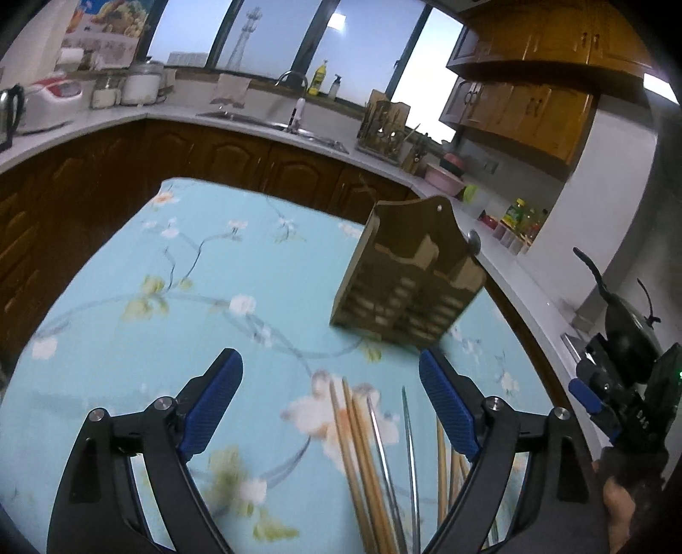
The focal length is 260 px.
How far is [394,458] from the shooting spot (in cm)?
19.9

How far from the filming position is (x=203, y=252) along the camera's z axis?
0.33 metres

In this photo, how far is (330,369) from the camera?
0.26 metres

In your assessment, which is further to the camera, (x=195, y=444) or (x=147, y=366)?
(x=147, y=366)

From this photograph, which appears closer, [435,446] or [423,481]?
[423,481]

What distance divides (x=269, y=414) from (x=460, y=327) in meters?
0.35

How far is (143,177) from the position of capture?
3.506ft

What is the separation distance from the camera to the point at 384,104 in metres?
1.27

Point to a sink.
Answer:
(273, 124)

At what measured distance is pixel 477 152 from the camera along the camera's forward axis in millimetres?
1497

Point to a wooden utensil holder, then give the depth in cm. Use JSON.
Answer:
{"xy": [406, 277], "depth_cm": 26.7}

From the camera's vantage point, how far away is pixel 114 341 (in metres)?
0.18

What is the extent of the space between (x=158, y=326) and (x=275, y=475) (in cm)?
17.5

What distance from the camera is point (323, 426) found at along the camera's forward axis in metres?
0.21

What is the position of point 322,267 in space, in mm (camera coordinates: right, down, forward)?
(-8, -19, 407)

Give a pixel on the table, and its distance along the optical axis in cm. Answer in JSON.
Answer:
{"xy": [179, 272], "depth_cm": 28.5}

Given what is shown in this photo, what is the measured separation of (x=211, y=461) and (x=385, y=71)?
211.2 cm

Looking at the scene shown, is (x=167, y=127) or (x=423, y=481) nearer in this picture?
(x=423, y=481)

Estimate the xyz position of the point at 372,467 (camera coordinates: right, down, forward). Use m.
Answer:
(0.039, 0.165, 0.187)

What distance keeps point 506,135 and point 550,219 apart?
500 millimetres
